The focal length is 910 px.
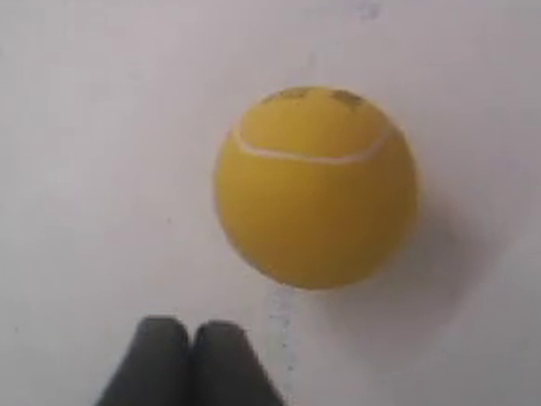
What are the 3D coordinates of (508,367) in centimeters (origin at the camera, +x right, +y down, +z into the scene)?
(7.0, 4.8, 28.3)

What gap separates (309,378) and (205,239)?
0.056 metres

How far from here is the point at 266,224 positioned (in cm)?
24.5

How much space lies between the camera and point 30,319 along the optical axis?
0.314 meters

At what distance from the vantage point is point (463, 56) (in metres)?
0.304

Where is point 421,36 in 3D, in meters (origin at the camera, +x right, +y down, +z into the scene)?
(0.050, -0.055, 0.308)

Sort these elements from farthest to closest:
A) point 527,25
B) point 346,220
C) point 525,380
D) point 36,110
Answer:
point 36,110
point 527,25
point 525,380
point 346,220

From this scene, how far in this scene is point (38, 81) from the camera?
33.1 centimetres

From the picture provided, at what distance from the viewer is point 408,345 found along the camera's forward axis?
290mm

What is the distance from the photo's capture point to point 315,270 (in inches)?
9.78

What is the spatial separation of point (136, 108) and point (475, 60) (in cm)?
11.6

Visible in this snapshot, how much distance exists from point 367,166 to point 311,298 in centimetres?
7.0

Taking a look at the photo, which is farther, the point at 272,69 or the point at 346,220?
the point at 272,69

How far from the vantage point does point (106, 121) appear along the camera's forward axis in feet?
1.059

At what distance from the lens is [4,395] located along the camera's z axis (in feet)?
1.020

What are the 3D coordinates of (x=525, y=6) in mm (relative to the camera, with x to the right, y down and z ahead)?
(82, -64, 303)

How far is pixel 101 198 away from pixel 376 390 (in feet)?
0.367

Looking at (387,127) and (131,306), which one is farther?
(131,306)

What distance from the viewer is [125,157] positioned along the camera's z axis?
319mm

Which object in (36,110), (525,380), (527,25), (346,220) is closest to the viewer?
(346,220)

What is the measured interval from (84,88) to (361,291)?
123mm

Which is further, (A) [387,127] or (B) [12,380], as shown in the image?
(B) [12,380]

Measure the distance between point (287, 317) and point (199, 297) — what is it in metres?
0.030
